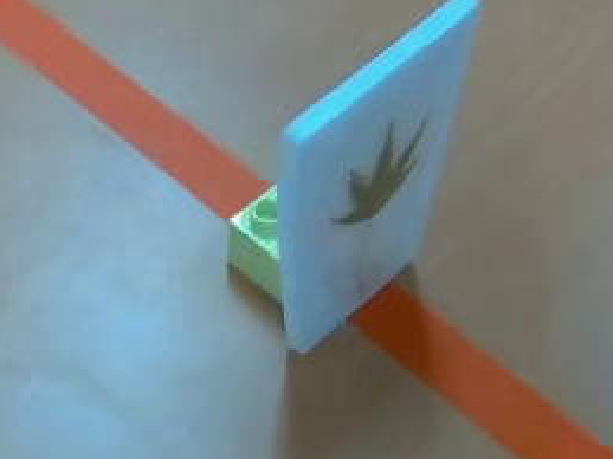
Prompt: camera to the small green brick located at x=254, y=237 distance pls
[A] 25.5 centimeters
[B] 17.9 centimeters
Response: A

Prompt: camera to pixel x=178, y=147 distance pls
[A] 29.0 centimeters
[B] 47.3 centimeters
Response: A

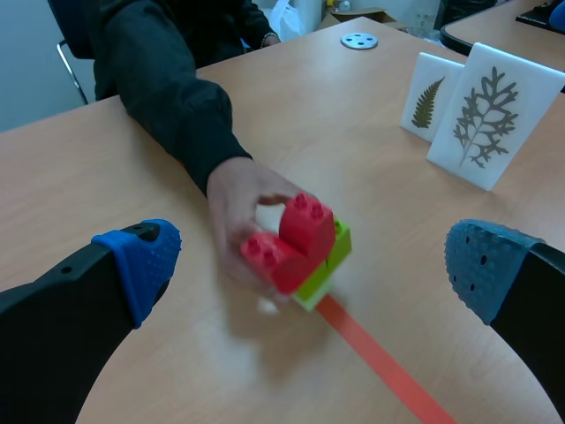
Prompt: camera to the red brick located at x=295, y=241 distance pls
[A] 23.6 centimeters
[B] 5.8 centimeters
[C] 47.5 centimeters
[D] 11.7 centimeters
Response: A

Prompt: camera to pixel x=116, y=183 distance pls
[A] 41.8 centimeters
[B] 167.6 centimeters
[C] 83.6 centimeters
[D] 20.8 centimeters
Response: A

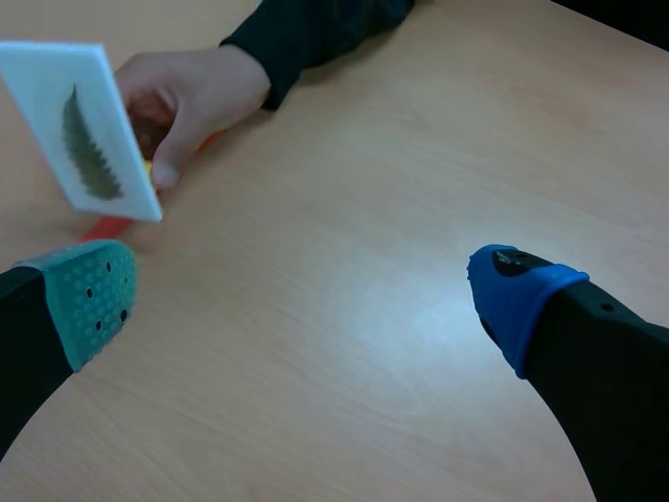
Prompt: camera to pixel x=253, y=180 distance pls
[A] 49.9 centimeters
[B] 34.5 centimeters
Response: B

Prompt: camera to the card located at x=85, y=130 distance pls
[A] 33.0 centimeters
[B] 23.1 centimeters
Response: B

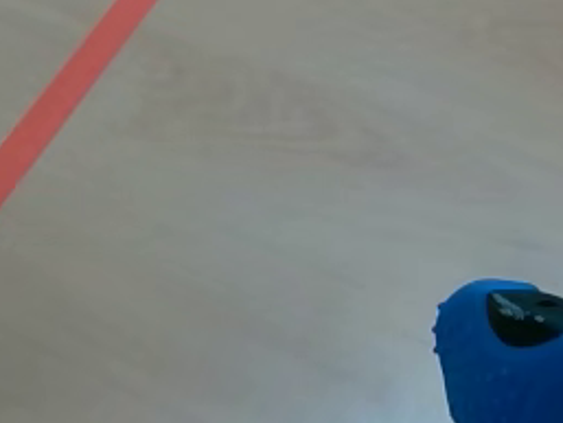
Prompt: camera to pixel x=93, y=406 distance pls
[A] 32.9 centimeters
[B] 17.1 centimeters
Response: A

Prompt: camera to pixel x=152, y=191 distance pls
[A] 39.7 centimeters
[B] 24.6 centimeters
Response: A

